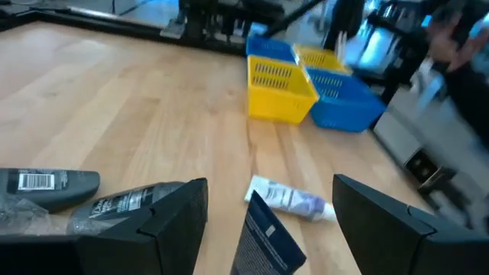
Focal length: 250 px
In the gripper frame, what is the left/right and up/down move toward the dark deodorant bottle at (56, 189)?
17.0 centimeters left and 5.4 centimeters down
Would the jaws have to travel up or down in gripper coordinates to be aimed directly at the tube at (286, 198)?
Down
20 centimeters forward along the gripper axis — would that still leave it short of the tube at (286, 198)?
Nope
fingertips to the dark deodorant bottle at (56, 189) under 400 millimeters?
Yep
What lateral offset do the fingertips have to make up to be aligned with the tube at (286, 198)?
3.1 centimeters right
